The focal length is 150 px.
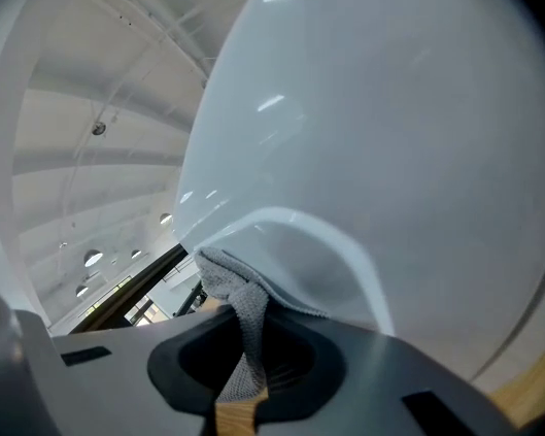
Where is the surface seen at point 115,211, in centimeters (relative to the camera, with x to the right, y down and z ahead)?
(-522.7, -30.2, 375.6)

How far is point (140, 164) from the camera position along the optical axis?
3.426 metres

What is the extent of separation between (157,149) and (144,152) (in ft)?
1.316

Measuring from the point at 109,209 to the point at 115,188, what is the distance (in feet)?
3.157

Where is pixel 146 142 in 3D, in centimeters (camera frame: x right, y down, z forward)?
(-314.7, -200.7, 306.0)

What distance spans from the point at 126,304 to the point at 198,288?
15.01 inches

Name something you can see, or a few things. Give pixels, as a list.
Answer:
- glossy white microwave (399, 142)
- cloth (242, 316)

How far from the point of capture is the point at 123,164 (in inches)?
111.96

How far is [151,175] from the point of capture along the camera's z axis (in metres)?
4.290

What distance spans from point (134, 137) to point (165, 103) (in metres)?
1.092

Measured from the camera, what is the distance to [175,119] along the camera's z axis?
3.117 m

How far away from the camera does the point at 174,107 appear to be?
2767mm

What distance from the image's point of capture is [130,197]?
13.121ft

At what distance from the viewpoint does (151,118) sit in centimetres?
237.3

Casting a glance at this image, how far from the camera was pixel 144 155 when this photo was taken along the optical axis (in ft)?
10.973
